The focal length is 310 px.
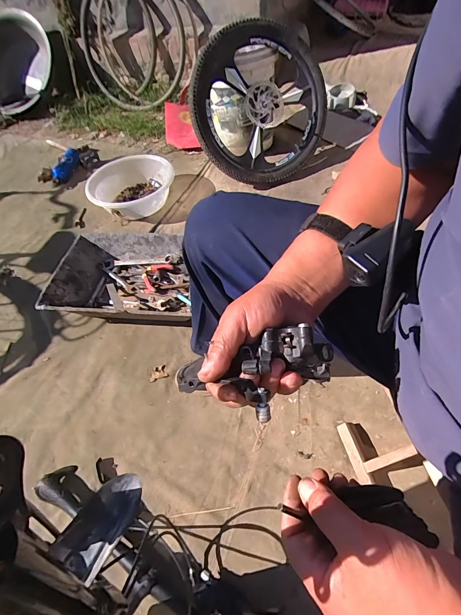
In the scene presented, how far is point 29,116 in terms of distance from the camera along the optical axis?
5.929ft

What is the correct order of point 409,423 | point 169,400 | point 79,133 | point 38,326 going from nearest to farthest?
point 409,423 → point 169,400 → point 38,326 → point 79,133

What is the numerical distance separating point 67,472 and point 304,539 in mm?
622

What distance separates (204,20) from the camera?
139.5 centimetres

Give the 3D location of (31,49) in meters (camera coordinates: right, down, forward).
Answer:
(-1.298, -1.689, 2.025)

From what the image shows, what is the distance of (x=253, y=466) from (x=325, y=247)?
54.9 cm

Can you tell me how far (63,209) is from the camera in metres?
1.276

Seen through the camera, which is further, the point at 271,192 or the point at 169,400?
the point at 271,192

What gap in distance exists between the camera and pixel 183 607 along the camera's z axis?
1.699ft

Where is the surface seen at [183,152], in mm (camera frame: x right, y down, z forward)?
(-224, -737, 1474)

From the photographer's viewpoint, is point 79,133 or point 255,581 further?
point 79,133

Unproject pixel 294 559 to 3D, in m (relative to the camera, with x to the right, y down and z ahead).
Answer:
(0.047, 0.186, 0.230)

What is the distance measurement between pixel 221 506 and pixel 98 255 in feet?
2.651

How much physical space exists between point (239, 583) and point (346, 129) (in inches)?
63.79

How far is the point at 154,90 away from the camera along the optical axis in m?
1.769

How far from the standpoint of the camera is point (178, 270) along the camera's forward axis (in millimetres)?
979

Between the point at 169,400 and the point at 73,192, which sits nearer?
the point at 169,400

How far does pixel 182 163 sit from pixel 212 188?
249mm

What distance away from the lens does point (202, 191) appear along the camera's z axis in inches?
50.83

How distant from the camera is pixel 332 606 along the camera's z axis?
0.198m

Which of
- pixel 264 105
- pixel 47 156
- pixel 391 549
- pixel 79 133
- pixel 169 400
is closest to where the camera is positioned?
pixel 391 549

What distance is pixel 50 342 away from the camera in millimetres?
886

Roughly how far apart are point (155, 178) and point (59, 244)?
484 mm
